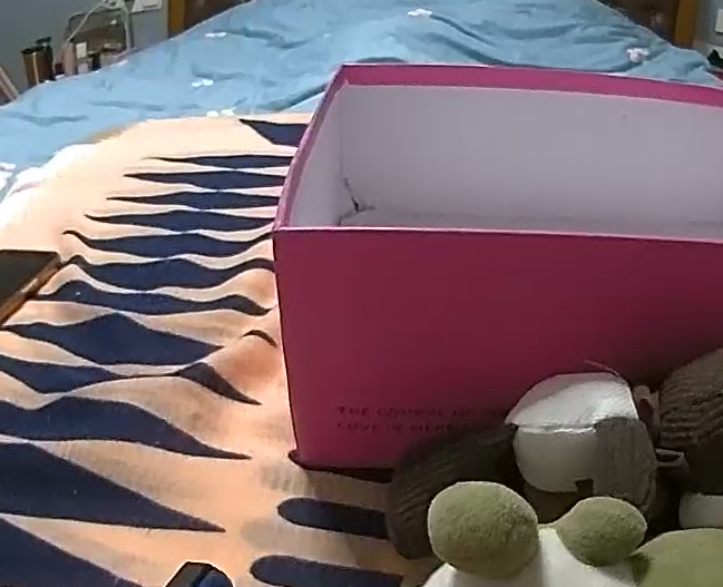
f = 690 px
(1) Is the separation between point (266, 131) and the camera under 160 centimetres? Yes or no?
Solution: Yes
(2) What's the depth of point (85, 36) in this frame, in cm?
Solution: Somewhere near 237.9 centimetres.
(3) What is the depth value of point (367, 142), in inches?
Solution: Depth: 17.6 inches.
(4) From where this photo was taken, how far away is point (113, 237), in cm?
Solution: Close to 47.8 centimetres.
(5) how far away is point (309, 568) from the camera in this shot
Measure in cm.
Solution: It's roughly 23.3 centimetres from the lens.
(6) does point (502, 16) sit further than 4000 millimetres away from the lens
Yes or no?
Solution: No
